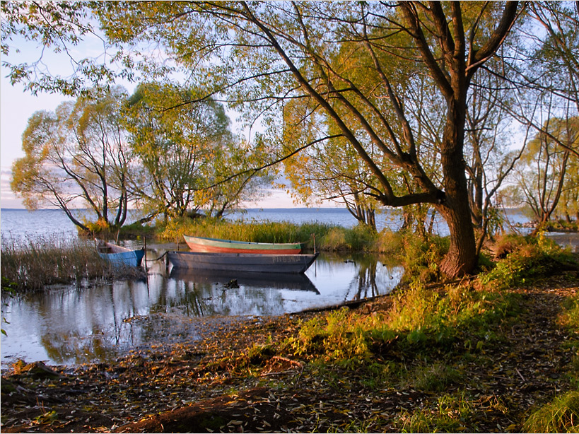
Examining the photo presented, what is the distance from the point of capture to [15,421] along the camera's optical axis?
3324mm

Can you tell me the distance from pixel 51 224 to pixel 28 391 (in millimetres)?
56611

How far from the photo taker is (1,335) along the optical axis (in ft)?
25.7

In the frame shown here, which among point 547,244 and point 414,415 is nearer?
point 414,415

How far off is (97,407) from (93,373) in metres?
1.82

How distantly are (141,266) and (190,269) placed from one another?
6.17 feet

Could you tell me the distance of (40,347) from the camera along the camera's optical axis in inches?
280

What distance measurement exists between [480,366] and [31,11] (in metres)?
7.25

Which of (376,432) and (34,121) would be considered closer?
(376,432)

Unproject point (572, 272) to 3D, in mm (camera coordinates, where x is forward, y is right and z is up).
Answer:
(9564, 6555, -1287)

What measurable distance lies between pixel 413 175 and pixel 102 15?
630 cm

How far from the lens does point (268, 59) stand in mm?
8672

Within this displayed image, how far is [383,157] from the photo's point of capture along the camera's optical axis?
476 inches

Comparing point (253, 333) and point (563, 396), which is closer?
point (563, 396)

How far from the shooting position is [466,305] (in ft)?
21.5

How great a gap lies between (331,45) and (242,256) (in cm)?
829

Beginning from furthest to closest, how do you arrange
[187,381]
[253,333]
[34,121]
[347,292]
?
[34,121], [347,292], [253,333], [187,381]

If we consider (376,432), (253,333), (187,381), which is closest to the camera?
(376,432)

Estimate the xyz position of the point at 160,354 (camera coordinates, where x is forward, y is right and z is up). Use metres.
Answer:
(6.33, -1.98, -2.11)

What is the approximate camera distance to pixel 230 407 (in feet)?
10.4

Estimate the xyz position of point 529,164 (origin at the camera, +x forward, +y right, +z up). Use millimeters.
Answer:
(23738, 13827, 3029)

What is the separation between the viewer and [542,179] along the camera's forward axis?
2288 centimetres

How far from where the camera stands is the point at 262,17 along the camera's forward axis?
8.13 m
